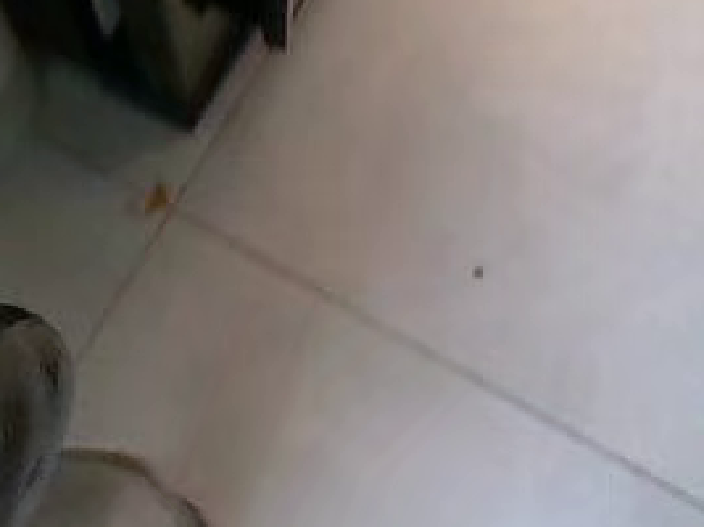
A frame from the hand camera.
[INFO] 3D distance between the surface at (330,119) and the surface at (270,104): 42 mm
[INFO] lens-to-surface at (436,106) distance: 720 mm
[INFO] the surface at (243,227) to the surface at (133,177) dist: 79 mm
